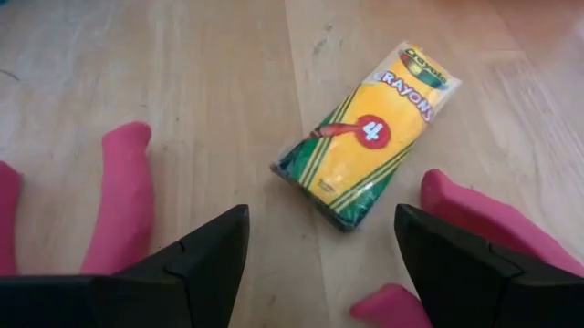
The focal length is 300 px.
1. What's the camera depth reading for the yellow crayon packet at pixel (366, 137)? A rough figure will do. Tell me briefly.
Looks like 11 cm.
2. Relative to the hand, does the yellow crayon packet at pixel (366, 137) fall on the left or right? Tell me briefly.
Hmm, right.
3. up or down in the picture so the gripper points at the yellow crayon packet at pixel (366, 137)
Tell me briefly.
The gripper should go up.
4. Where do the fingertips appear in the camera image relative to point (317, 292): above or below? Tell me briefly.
In the camera image, the fingertips are above point (317, 292).
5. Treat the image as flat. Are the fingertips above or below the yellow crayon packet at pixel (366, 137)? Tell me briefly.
The fingertips appear below the yellow crayon packet at pixel (366, 137) in the image.
